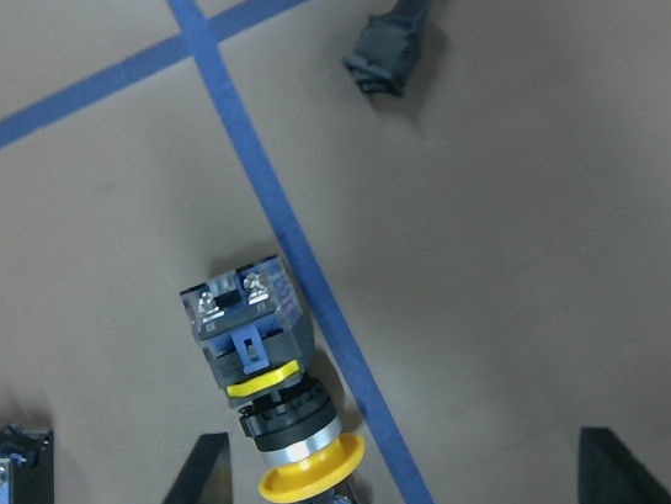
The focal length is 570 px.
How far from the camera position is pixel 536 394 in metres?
0.214

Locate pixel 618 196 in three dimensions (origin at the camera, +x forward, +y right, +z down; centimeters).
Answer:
(20.9, 10.6, -2.1)

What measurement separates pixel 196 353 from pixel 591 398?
151mm

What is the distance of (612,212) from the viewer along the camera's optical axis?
20.9cm

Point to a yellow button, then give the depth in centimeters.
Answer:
(265, 397), 19.6 centimeters

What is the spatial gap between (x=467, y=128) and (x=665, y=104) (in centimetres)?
7.4

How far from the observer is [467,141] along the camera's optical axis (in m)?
0.211

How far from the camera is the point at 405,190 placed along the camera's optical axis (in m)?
0.213

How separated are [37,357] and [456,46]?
0.198 metres

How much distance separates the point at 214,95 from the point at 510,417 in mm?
164

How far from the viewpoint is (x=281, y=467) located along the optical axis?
0.197m

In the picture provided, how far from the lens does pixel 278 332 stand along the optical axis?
0.189 meters

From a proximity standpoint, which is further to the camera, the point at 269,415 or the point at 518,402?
the point at 518,402

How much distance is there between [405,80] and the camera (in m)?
0.202

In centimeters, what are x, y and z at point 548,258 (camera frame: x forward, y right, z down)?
(21.1, 8.0, 0.2)

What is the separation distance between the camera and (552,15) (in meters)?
0.207
